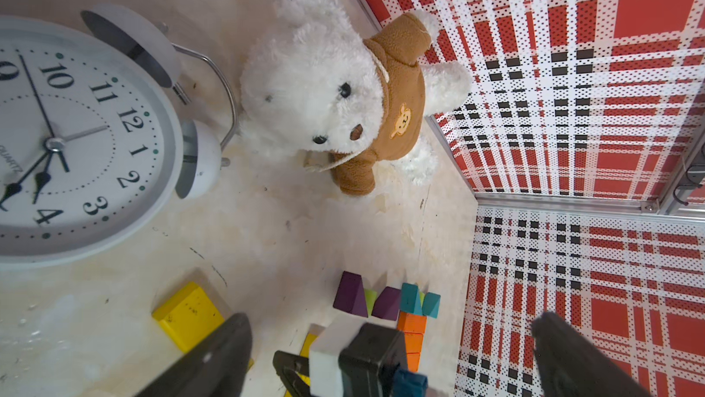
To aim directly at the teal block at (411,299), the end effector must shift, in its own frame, down.
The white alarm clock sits 5.5 inches from the camera.
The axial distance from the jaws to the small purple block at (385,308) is 9.0 inches.
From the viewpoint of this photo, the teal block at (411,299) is 19.1 inches away.
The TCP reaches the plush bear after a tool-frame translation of 1.6 inches left, 1.1 inches up and 6.8 inches forward.
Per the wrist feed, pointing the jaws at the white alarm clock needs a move up.
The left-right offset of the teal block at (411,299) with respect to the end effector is 1.3 inches right.
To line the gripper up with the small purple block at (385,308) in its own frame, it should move 0.3 inches left and 11.0 inches down.
